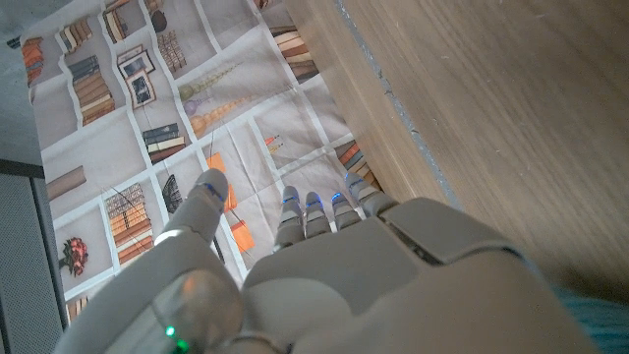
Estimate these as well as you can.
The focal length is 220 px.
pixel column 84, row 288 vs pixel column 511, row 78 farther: Pixel column 84, row 288.
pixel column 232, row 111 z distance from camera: 0.588 m.
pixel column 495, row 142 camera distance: 0.171 m.
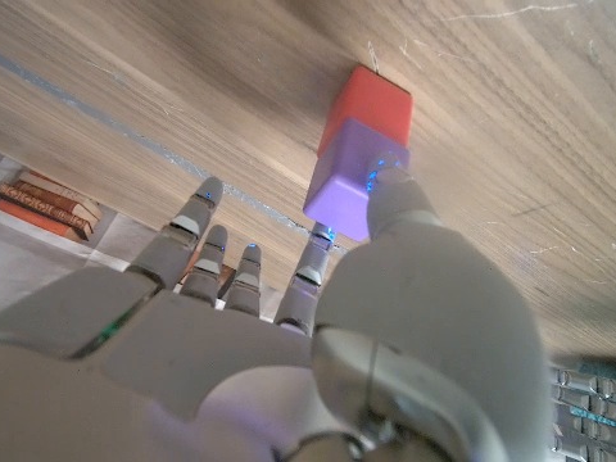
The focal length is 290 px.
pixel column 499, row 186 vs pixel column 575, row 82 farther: Pixel column 499, row 186.
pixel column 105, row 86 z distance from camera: 0.240 m.
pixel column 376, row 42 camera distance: 0.167 m.
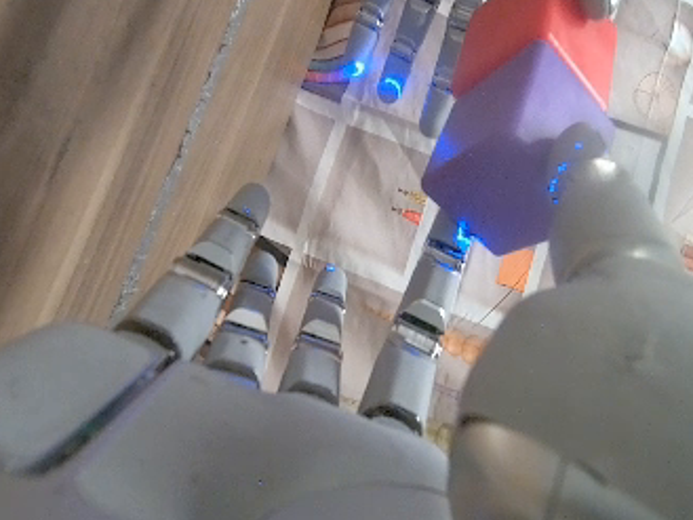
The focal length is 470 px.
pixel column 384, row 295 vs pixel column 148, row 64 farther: Pixel column 384, row 295.
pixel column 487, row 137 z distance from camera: 0.126 m.
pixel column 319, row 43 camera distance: 0.647 m.
